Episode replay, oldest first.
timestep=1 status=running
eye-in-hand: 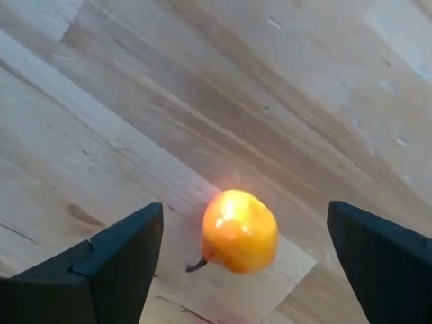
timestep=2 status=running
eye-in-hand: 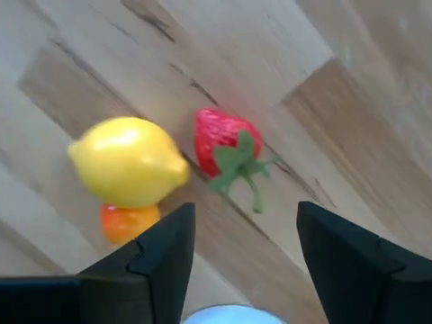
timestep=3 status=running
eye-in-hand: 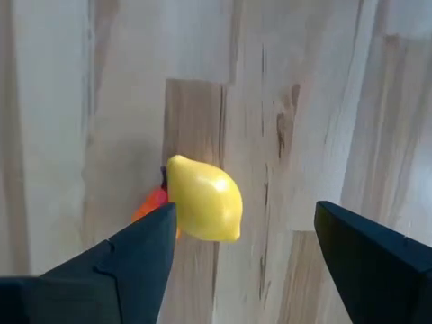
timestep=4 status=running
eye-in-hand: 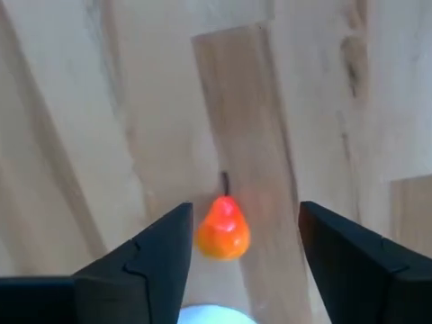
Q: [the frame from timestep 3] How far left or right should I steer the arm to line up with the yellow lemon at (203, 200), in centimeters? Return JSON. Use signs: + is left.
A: {"left_cm": 2.3}
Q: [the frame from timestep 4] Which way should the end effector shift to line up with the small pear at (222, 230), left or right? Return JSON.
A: {"result": "left"}
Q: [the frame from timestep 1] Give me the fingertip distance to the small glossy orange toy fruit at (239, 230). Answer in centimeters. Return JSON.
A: {"result_cm": 0.9}
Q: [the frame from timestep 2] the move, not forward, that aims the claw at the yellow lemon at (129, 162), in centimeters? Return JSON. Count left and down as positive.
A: {"left_cm": 5.2, "down_cm": -1.1}
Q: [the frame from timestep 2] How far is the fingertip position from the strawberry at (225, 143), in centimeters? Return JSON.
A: {"result_cm": 3.2}
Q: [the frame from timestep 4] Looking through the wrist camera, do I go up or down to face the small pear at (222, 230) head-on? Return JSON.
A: {"result": "down"}
